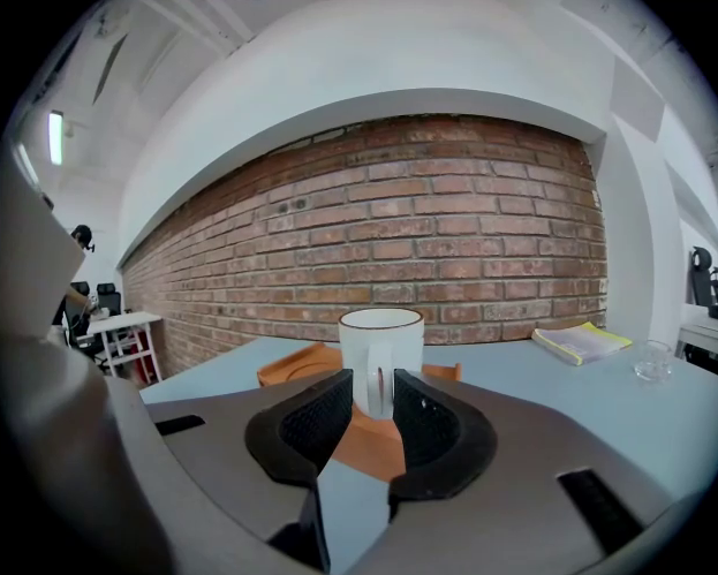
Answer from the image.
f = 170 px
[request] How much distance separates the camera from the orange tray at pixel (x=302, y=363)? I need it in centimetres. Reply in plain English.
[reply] The camera is separated from the orange tray at pixel (x=302, y=363) by 24.3 cm.
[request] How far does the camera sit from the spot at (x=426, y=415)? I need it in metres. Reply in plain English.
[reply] Along the camera's viewing axis, the spot at (x=426, y=415) is 0.068 m out.
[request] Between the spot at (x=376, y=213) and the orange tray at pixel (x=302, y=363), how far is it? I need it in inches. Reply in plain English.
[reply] The segment joining the orange tray at pixel (x=302, y=363) and the spot at (x=376, y=213) has a length of 15.6 in.
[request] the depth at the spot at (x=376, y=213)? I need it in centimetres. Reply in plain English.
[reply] The range from the camera to the spot at (x=376, y=213) is 44.8 cm.
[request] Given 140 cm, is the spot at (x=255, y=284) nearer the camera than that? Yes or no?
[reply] yes
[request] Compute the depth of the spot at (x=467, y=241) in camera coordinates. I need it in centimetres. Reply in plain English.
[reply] The camera is separated from the spot at (x=467, y=241) by 39.1 cm.
